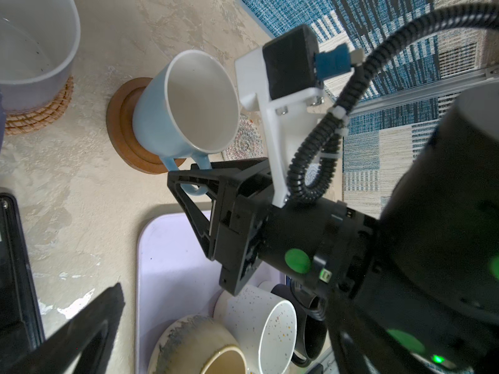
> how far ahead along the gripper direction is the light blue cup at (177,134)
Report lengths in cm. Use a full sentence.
Projected onto the approach axis, the distance from the fingertips to the light blue cup at (177,134) comes to 10.1 centimeters.
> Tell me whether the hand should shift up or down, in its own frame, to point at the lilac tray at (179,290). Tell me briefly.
It's down.
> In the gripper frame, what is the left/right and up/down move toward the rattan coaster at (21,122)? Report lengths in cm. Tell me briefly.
Move 17.2 centimeters left and 4.9 centimeters up.
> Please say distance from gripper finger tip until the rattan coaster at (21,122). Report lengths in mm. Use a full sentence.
The gap between the jaw tips and the rattan coaster at (21,122) is about 217 millimeters.
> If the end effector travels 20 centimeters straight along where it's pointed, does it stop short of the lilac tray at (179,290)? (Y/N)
N.
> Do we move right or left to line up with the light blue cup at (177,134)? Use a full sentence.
To center on the light blue cup at (177,134), the arm must translate left.
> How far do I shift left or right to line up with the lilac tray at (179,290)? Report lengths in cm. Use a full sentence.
With respect to the gripper tips, the lateral displacement of the lilac tray at (179,290) is 5.6 centimeters left.
